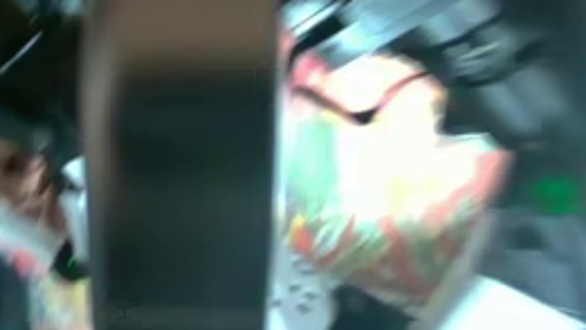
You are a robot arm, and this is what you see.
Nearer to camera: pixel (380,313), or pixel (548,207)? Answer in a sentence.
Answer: I'd say pixel (548,207).
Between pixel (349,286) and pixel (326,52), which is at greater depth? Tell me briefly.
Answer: Looks like pixel (349,286).
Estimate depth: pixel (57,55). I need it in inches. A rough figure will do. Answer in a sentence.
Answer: It's roughly 16 inches from the lens.
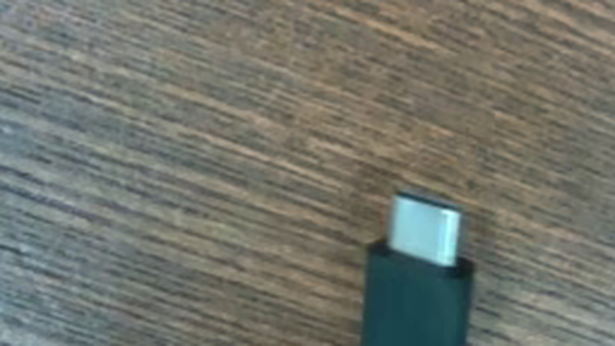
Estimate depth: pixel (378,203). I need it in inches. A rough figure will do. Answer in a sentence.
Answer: It's roughly 4 inches from the lens.
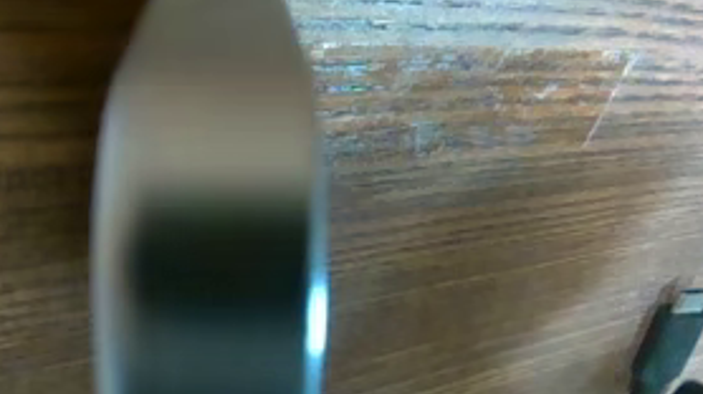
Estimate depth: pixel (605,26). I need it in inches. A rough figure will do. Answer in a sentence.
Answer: It's roughly 6 inches from the lens.
